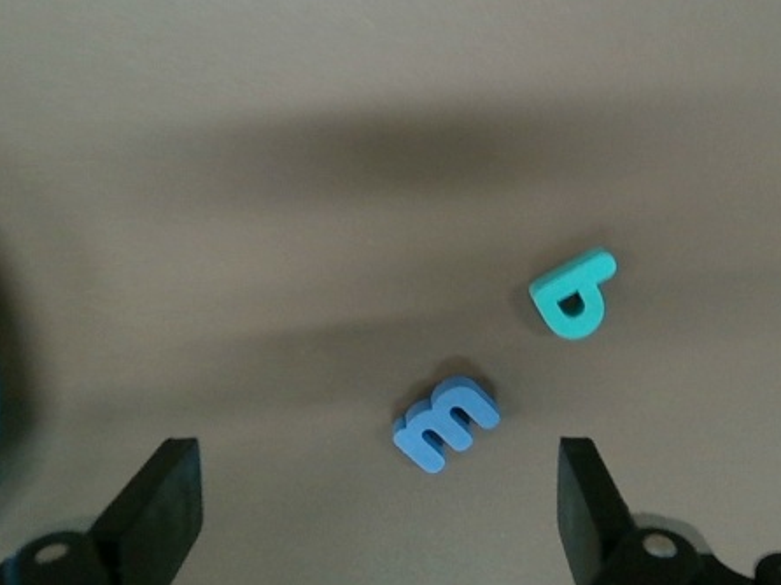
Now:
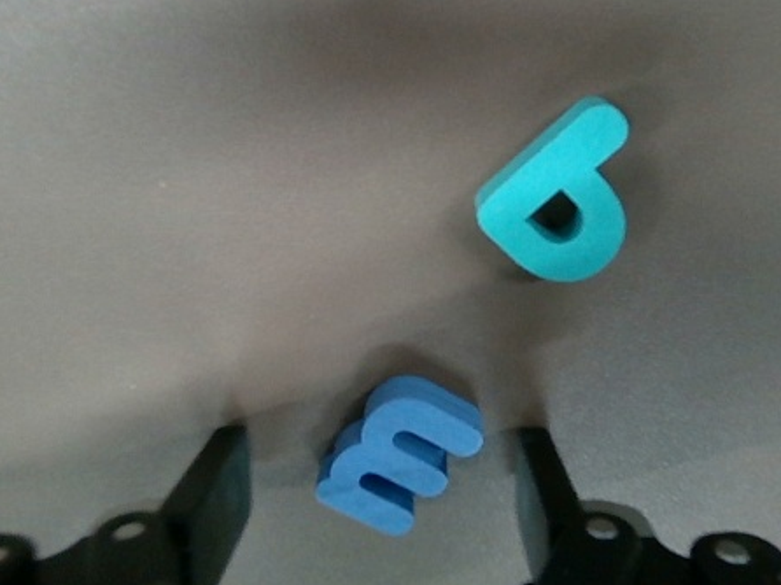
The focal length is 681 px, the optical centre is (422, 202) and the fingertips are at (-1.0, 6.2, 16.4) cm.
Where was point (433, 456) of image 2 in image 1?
[468, 425]
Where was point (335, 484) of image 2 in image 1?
[407, 433]
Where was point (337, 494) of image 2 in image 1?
[406, 440]
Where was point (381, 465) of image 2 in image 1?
[438, 426]
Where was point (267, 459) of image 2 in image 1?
[364, 413]
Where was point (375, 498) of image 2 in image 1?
[427, 446]
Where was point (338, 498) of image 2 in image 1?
[407, 443]
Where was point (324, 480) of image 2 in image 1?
[401, 430]
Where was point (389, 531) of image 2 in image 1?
[429, 470]
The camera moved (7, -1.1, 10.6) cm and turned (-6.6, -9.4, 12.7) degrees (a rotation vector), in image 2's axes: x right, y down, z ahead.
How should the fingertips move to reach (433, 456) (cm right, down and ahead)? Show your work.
Match in image 1: (468, 425)
Lens distortion: small
Without the rotation = (468, 425) rotated by (6.6, 9.4, -12.7) degrees = (619, 319)
Disparity in x = 619 − 433 = 186 px
Pixels from centre = 619 − 422 = 197 px
Depth = (focal length × move right − pixels from centre × move ahead) ÷ disparity = (681 × 7 − 197 × 10.6) ÷ 186 = (4767 − 2088.2) ÷ 186 = 2678.8 ÷ 186 = 14.4 cm
Right of the camera = (x − centre x) × depth ÷ focal length = (433 − 422) × 14.4 ÷ 681 = 0.2 cm
Down from the camera = (y − centre y) × depth ÷ focal length = (456 − 202) × 14.4 ÷ 681 = 5.4 cm
From the fingertips = (right, down, depth) − fingertips = (0.2, 5.4, 14.4) − (-1.0, 6.2, 16.4) = (1.2, -0.8, -2.0) cm
If I closed now, would that point be between the fingertips? yes
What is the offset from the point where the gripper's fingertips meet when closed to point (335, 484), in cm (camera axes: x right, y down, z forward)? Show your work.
Match in image 1: (407, 433)
Lens distortion: small
Without the rotation = (407, 433) rotated by (6.6, 9.4, -12.7) degrees = (559, 337)
Disparity in x = 559 − 335 = 224 px
Pixels from centre = 559 − 422 = 137 px
Depth = (focal length × move right − pixels from centre × move ahead) ÷ disparity = (681 × 7 − 137 × 10.6) ÷ 224 = (4767 − 1452.2) ÷ 224 = 3314.8 ÷ 224 = 14.8 cm
Right of the camera = (x − centre x) × depth ÷ focal length = (335 − 422) × 14.8 ÷ 681 = -1.9 cm
Down from the camera = (y − centre y) × depth ÷ focal length = (484 − 202) × 14.8 ÷ 681 = 6.1 cm
From the fingertips = (right, down, depth) − fingertips = (-1.9, 6.1, 14.8) − (-1.0, 6.2, 16.4) = (-0.9, -0.1, -1.6) cm
If I closed now, would that point be between the fingertips? yes
